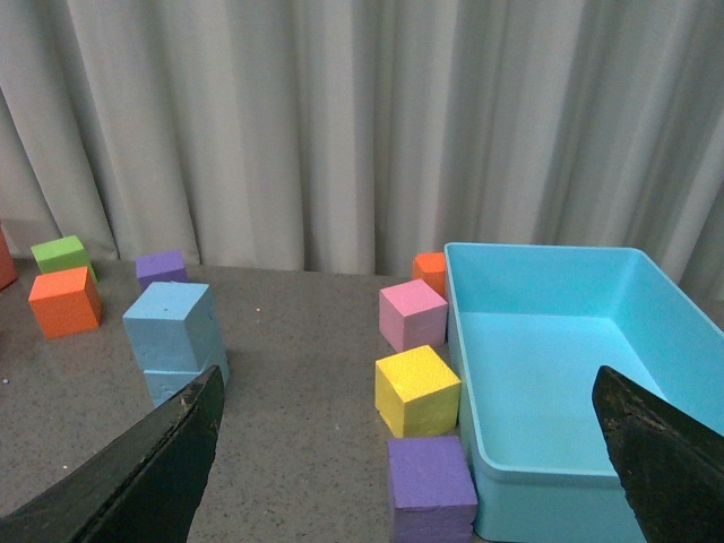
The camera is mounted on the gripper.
### Suppose the large light blue bin located at x=541, y=316 gets nudged to the right in the picture; would it end up more centred?
A) no
B) yes
A) no

### To back away from the large light blue bin located at x=541, y=316, should the gripper move toward the right or left side of the image?
A) left
B) right
A) left

